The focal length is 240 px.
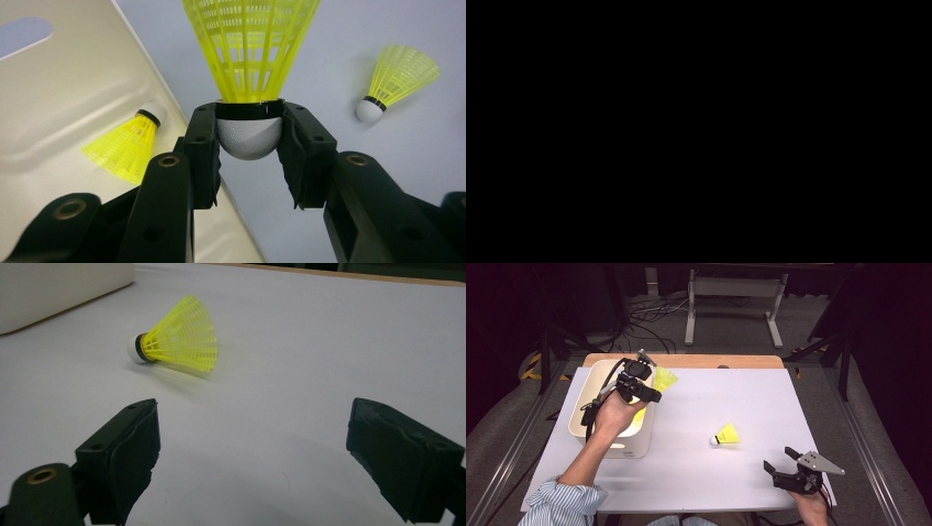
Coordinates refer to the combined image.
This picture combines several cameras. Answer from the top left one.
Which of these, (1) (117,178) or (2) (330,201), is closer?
(2) (330,201)

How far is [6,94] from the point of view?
0.807 feet

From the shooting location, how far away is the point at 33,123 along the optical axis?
0.807 ft

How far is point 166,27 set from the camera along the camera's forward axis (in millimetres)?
288

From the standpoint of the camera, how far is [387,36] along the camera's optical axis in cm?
31.0

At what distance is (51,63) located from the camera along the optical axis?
0.865ft

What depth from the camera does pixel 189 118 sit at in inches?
10.70

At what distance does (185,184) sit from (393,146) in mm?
299

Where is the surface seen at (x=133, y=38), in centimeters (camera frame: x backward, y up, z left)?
(-28.2, 10.9, 11.7)

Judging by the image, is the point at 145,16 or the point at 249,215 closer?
the point at 249,215

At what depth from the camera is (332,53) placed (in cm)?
30.0

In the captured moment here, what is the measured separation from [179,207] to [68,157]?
0.25 m

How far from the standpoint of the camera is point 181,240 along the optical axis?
5.0 cm

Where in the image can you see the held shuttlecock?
[249, 66]

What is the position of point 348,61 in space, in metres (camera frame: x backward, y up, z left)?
(-0.300, 0.086, -0.143)

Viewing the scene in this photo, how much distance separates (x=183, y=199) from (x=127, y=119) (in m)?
0.23

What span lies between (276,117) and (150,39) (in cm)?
23.9

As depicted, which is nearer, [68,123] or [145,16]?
[68,123]
